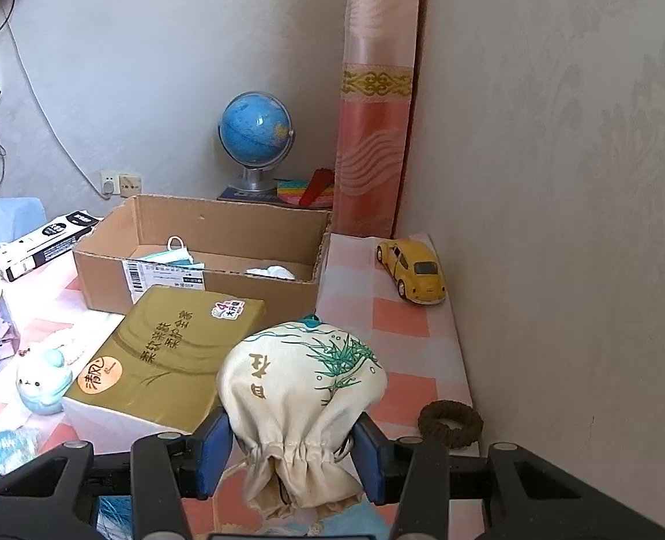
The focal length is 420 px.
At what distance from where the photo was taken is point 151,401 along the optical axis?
0.710 ft

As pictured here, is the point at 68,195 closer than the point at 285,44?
No

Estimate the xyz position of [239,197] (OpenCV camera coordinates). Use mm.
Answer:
(-256, -205, 1171)

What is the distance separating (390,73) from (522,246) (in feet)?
2.145

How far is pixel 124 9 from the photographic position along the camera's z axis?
1.082 meters

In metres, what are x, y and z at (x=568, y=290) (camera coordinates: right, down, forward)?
(0.132, 0.008, 0.215)

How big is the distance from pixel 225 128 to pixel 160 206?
0.729 meters

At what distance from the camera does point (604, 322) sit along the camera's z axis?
17.4 cm

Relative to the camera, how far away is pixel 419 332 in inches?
15.70

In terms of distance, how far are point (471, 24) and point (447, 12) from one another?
0.530 ft

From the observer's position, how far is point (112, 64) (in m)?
1.175

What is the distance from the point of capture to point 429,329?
403 millimetres

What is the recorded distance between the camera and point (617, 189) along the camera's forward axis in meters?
0.172

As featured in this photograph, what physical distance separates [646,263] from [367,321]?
28.3 cm

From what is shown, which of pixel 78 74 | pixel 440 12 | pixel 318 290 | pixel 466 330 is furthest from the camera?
pixel 78 74

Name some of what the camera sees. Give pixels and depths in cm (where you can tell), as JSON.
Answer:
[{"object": "open cardboard box", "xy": [203, 248], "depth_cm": 47.2}, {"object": "dark hair tie", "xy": [451, 423]}, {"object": "face mask", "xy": [174, 259]}, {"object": "globe", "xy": [258, 127], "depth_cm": 108.9}, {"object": "yellow toy car", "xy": [413, 271], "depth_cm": 43.6}, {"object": "cream drawstring pouch", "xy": [301, 392], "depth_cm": 12.6}]

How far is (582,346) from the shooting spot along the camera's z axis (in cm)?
19.0

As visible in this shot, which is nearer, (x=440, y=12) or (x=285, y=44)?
(x=440, y=12)
